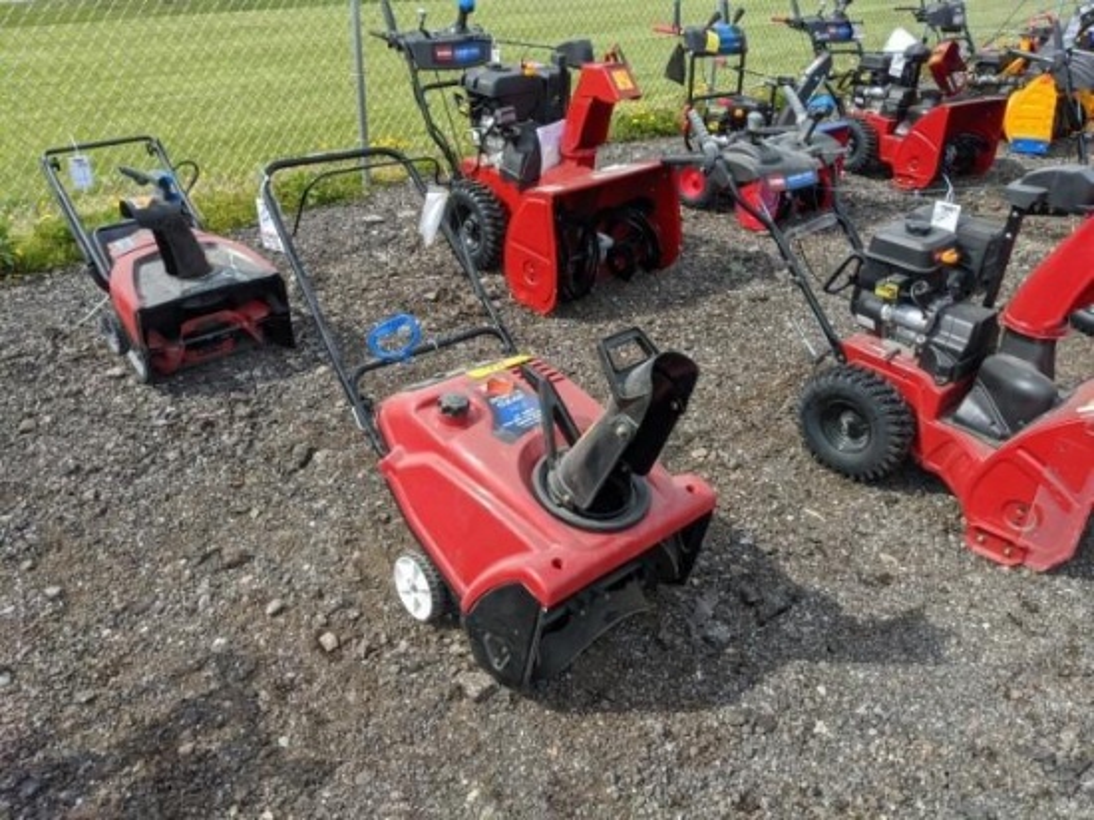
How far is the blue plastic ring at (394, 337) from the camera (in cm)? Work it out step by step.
Endpoints: (366, 337), (423, 337)
True size ~ 18.9 cm
Apparent size = 423 - 366 = 57 px
Focal length ~ 920 px
Distance = focal length * true size / apparent size = 920 * 18.9 / 57 = 305.1 cm
